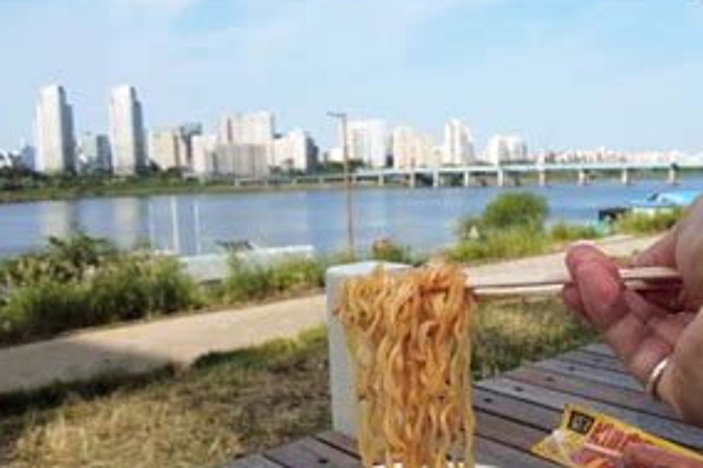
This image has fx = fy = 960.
1. Let me know whether the wooden chopsticks is farther from the camera than 38 cm. Reply YES or NO.
YES
2. How much is the distance from the wooden chopsticks @ (563, 278) to point (454, 399)? Round it. Tell me briefly.
That's roughly 8 cm.
3. Point (426, 414) is how far from the camera? Round it. Tell me briefly.
That's 46 cm.
